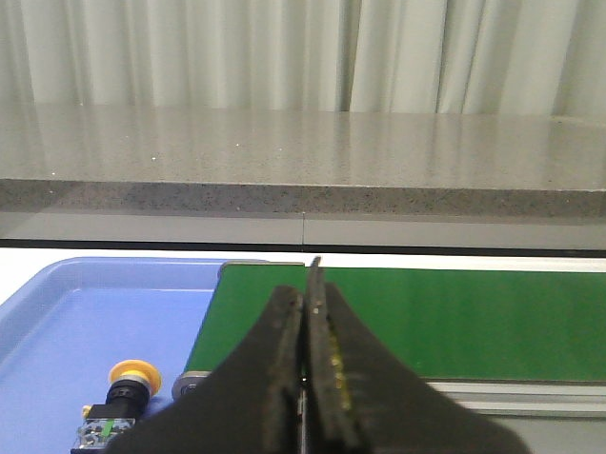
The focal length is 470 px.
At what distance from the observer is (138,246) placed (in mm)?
634

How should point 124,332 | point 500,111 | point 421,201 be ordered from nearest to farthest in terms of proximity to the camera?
point 124,332 < point 421,201 < point 500,111

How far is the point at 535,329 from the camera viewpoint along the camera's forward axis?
356 millimetres

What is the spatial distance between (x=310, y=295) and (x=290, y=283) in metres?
0.305

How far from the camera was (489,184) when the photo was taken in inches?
23.44

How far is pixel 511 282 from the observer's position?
1.387 ft

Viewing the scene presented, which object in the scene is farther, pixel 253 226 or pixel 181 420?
pixel 253 226

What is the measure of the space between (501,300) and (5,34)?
1.109m

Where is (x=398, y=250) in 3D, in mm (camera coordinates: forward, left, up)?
(631, -129, -32)

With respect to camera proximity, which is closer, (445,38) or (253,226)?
(253,226)

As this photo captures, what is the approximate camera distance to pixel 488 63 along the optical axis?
1.019 metres

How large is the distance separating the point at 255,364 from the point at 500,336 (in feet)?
1.030

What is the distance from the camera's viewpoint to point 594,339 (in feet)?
1.134

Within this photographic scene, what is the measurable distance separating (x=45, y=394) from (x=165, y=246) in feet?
0.902

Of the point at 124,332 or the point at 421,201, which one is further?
the point at 421,201

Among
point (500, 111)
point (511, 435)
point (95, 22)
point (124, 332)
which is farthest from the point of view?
point (500, 111)

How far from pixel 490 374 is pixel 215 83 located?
895 millimetres

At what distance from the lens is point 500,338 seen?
34.6 cm

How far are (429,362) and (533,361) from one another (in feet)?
0.232

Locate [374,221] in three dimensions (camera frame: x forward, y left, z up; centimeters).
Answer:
(61.3, -9.4, 0.8)

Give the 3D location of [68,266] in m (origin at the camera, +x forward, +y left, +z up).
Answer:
(0.521, 0.258, -0.044)

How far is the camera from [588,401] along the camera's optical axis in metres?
0.308

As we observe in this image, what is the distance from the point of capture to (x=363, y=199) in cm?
59.9
